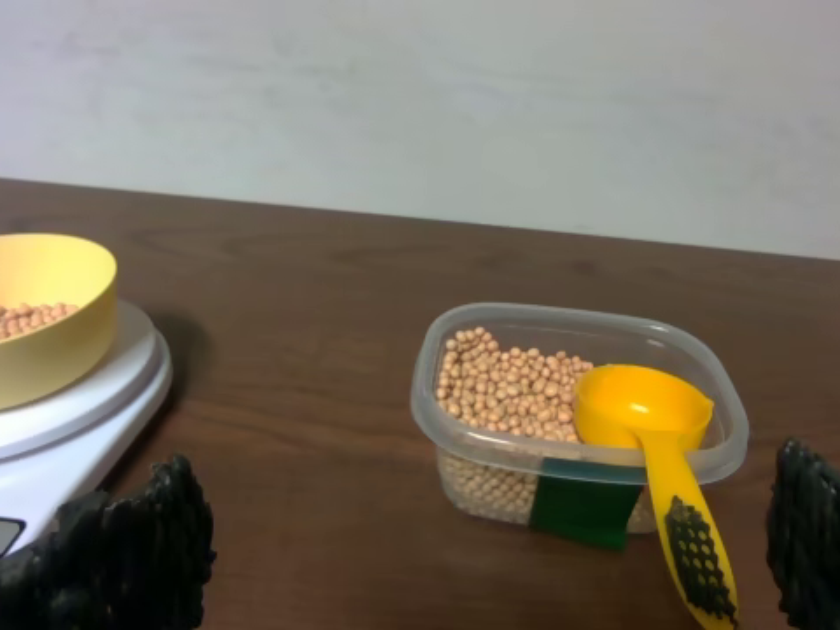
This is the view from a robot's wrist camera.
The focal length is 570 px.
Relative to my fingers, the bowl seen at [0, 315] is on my left.
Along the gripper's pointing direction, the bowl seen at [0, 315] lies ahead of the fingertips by 22.0 cm.
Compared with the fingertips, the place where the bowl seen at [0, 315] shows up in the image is higher.
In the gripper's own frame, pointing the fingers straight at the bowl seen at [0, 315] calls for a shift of 27.5 cm to the left and 6.5 cm down.
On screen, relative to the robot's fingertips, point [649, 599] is lower.
